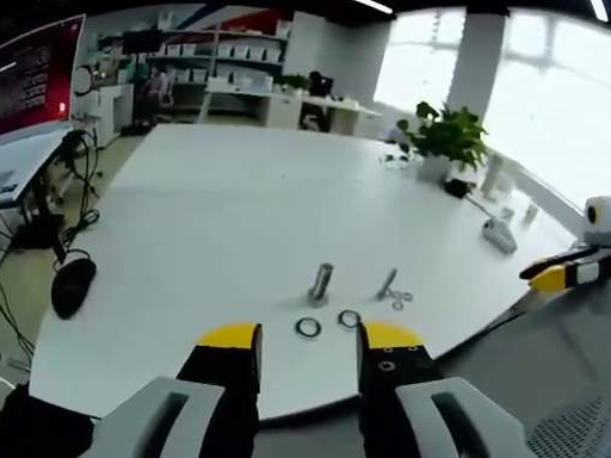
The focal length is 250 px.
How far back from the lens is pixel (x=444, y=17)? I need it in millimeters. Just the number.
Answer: 2038
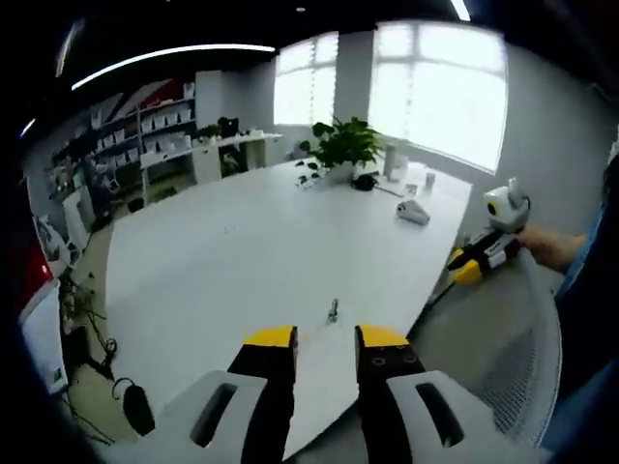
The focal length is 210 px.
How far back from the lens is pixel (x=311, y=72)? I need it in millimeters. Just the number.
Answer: 2572
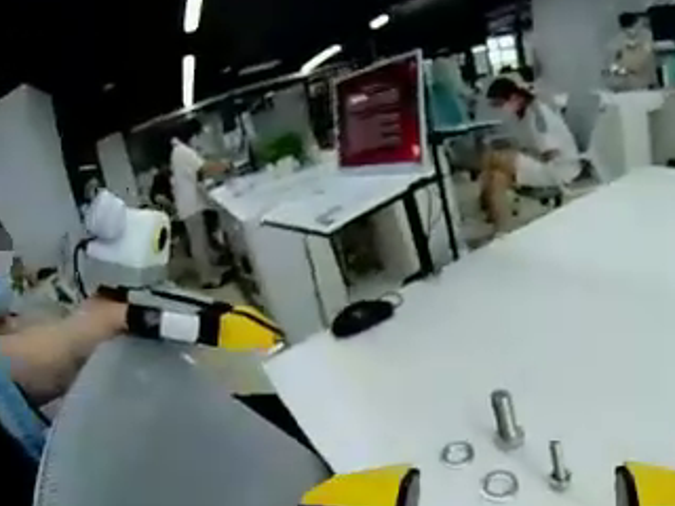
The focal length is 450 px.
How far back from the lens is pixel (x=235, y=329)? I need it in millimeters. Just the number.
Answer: 360
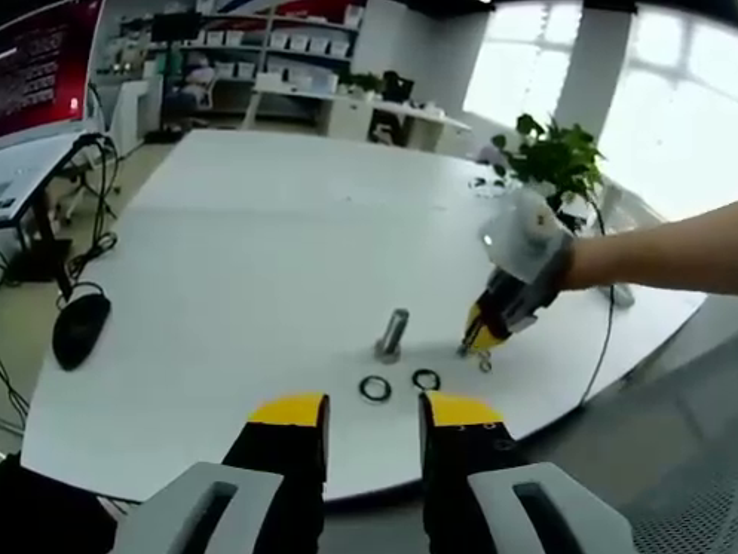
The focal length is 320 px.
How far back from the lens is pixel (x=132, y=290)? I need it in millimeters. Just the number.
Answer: 340
